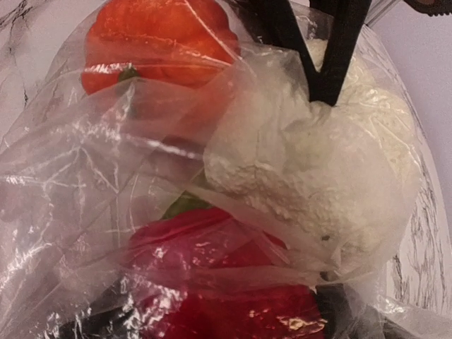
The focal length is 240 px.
Follow the gripper's pointing line: does it get within 3.5 cm of the bag at (92, 162)? Reply YES or NO. -> NO
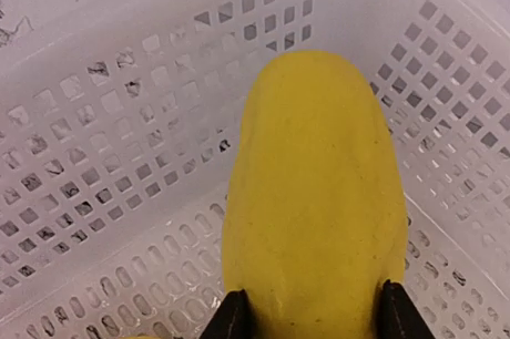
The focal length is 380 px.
Follow the gripper's pointing line: does it get within 2 cm of the long yellow fruit at (316, 206)? Reply YES or NO. -> NO
